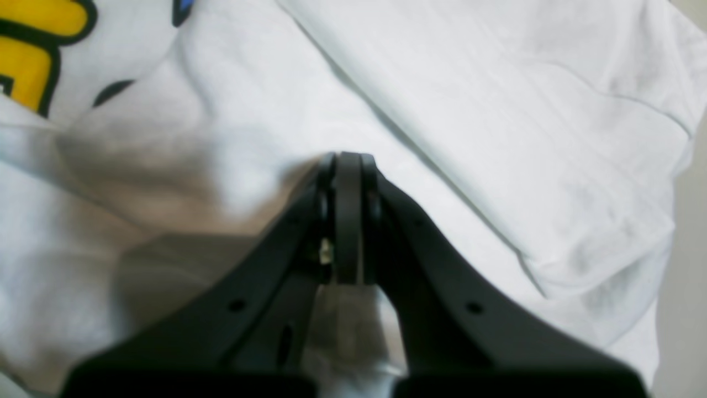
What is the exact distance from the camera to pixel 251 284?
0.06 m

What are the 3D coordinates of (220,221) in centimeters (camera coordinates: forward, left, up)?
(9.8, 4.3, -0.7)

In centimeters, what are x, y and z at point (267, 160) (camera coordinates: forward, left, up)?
(10.0, 2.9, 1.3)

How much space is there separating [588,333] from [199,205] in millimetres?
160

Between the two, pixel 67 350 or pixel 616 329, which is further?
pixel 616 329

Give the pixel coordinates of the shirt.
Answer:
(442,110)

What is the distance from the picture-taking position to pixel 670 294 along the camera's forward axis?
150mm

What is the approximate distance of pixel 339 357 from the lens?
0.10m

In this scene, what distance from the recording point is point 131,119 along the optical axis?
0.09m

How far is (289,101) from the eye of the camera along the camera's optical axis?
0.10 meters

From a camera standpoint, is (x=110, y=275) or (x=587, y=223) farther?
(x=587, y=223)

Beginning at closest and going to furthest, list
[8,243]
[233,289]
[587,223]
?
[233,289]
[8,243]
[587,223]

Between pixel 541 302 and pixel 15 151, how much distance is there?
7.32 inches

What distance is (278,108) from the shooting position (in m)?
0.10

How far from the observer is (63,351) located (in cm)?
9.0

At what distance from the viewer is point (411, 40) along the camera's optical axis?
0.11 metres

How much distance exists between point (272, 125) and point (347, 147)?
27 millimetres

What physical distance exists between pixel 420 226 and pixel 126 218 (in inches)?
3.44
